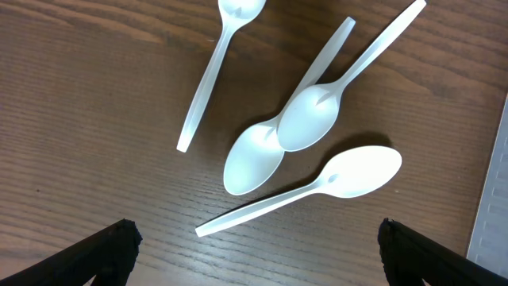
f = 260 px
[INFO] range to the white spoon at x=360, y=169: 196 millimetres
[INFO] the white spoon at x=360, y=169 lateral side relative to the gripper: right
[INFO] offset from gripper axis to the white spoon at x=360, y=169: 80 millimetres right; 32 millimetres down
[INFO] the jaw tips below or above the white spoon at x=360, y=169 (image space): below
